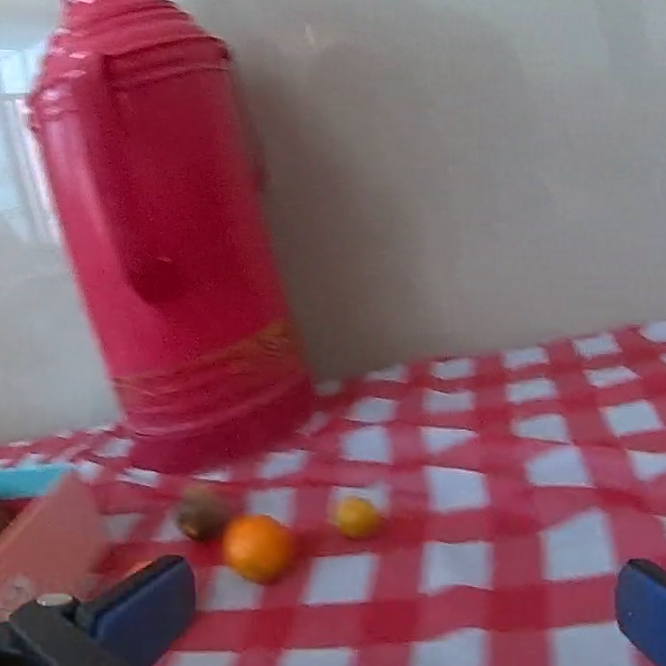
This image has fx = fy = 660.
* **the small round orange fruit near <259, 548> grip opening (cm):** 3.5
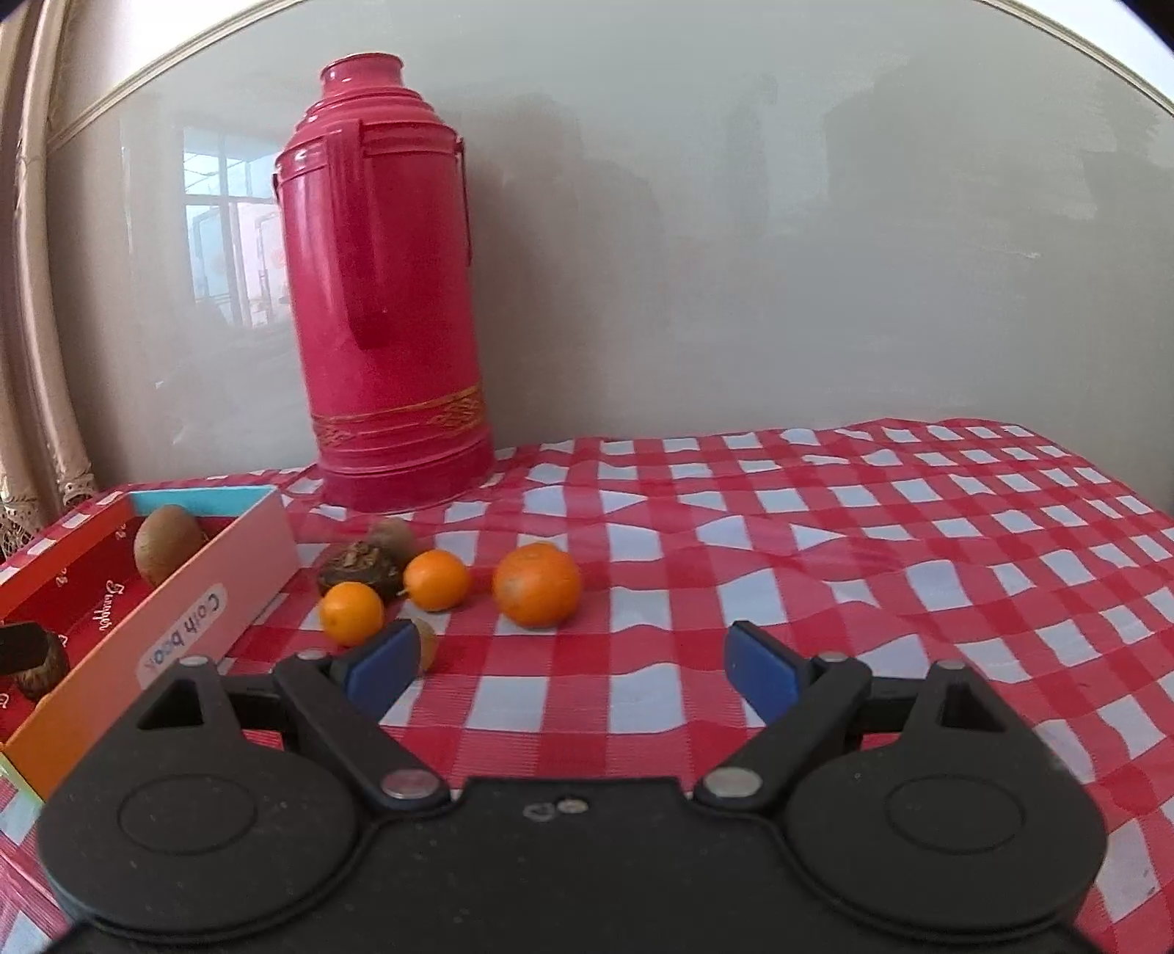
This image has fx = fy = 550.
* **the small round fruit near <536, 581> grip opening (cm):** 4.0
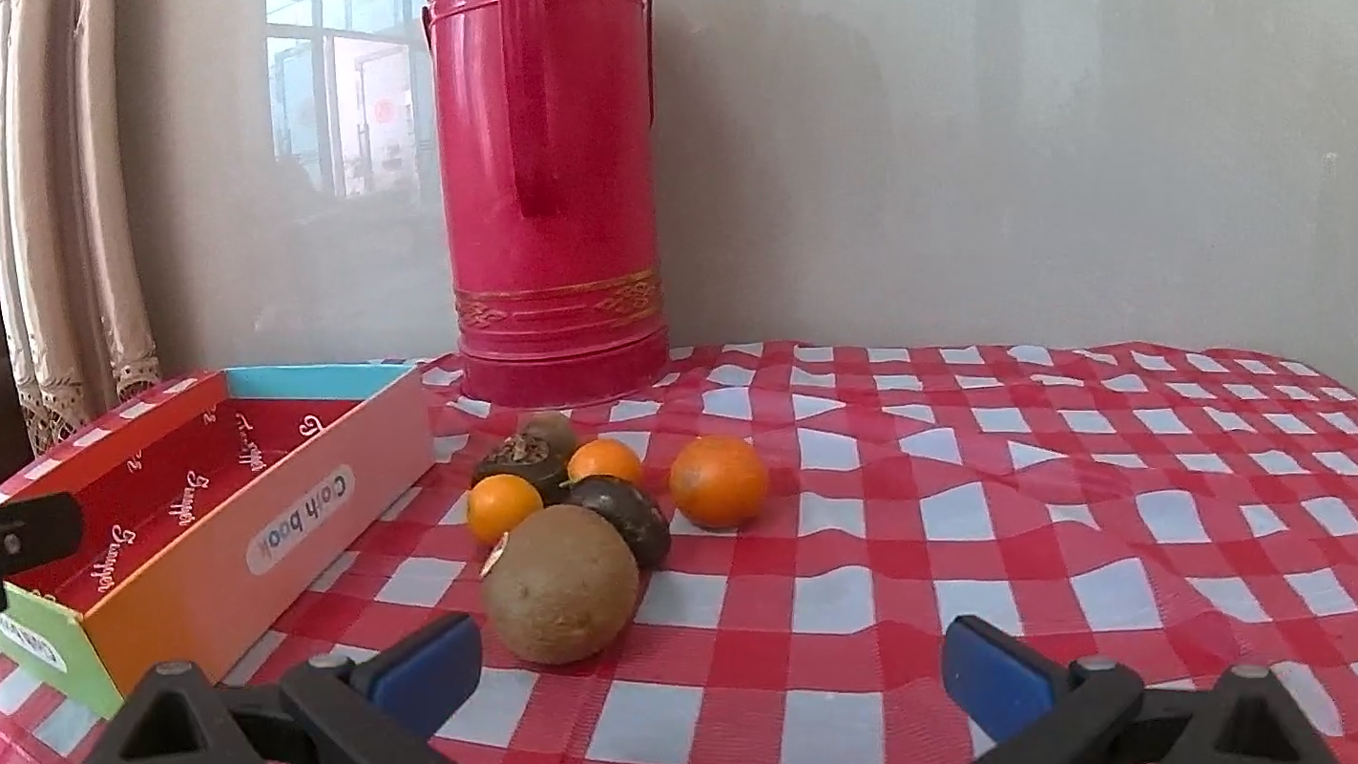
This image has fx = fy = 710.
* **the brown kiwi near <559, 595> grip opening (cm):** 5.2
